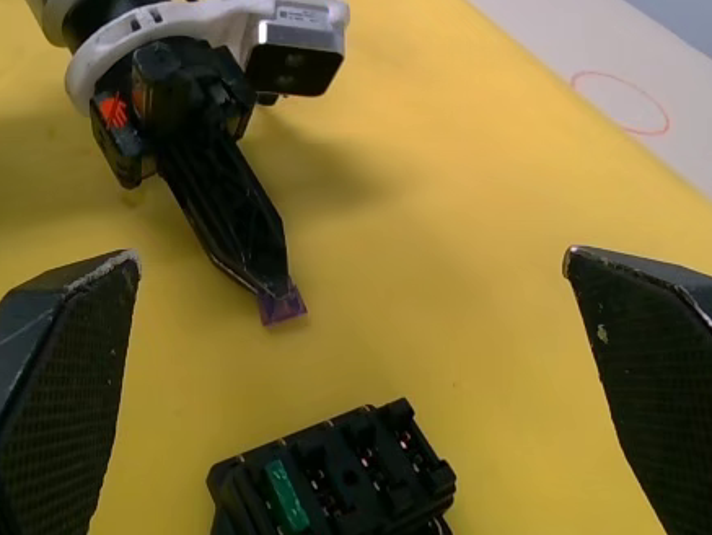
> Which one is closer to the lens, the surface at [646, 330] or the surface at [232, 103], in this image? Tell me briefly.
The surface at [646, 330], it seems.
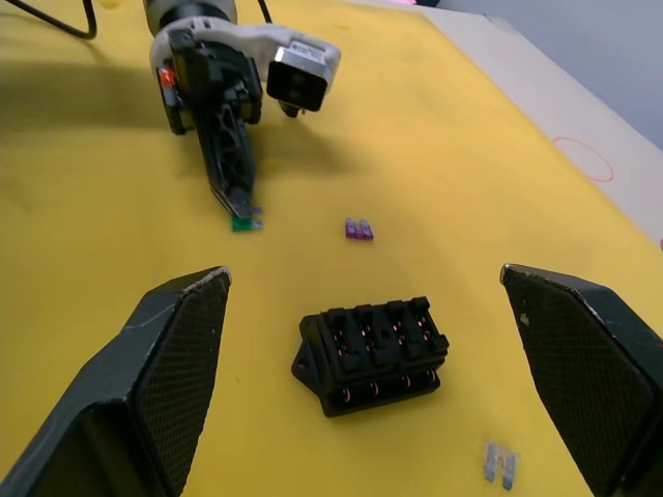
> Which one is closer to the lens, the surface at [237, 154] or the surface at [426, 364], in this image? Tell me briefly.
The surface at [426, 364], it seems.
